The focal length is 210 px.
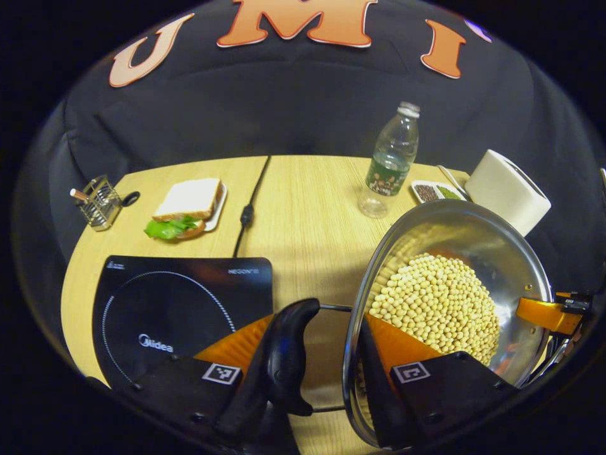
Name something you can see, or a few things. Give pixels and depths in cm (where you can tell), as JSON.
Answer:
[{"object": "sandwich", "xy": [185, 206], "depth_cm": 28.1}, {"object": "wire rack", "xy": [96, 202]}, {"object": "pot", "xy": [447, 303], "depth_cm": 15.8}, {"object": "black cable", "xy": [248, 208]}, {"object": "induction cooktop", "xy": [175, 309], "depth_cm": 16.0}, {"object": "wooden table", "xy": [302, 215], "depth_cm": 32.1}]

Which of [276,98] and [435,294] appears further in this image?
[276,98]

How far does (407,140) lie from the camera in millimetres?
226

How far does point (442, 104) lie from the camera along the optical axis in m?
0.343

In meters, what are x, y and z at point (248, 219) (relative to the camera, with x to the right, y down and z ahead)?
(-0.079, -0.013, 0.285)

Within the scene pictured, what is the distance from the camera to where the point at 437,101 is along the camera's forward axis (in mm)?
339

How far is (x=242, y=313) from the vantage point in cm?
16.7

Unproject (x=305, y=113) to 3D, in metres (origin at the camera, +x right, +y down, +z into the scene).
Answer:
(0.002, -0.319, 0.425)

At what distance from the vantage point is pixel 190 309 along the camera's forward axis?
16.3 centimetres

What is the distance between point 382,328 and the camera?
0.110 metres

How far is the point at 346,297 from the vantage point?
0.223 m

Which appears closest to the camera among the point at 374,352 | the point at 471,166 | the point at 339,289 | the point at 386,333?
the point at 374,352

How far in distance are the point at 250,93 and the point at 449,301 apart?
57.8 cm

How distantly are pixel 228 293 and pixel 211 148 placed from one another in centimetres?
47.9

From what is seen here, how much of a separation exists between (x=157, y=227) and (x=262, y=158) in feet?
0.996

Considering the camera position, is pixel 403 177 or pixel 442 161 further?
pixel 442 161

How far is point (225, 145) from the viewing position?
482 millimetres

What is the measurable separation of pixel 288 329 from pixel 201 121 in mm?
559
